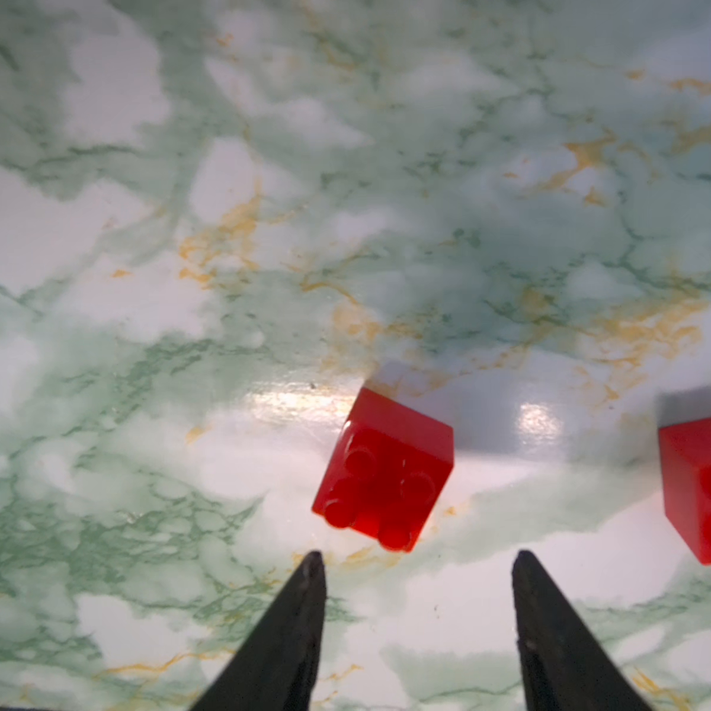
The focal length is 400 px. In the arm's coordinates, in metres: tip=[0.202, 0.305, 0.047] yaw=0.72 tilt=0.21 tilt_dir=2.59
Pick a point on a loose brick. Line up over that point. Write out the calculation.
Loose brick: pixel (384, 468)
Where the gripper would land: (413, 536)
Gap right in the image ≈ -0.008 m
Gap up in the image ≈ 0.018 m
Image right, in the arm's axes = (cos(yaw), sin(yaw)) = (cos(0.72), sin(0.72)) = (0.752, 0.659)
Image up, in the arm's axes = (-sin(yaw), cos(yaw)) = (-0.659, 0.752)
Move = gap right × image right + gap up × image up = -0.008 × (0.752, 0.659) + 0.018 × (-0.659, 0.752) = (-0.018, 0.008) m
New position = tip + move = (0.202, 0.305) + (-0.018, 0.008) = (0.184, 0.313) m
Length of the move = √((-0.018)² + 0.008²) = 0.01970 m
Lined up already (within 0.02 m)? 0.01970 < 0.02, so yes
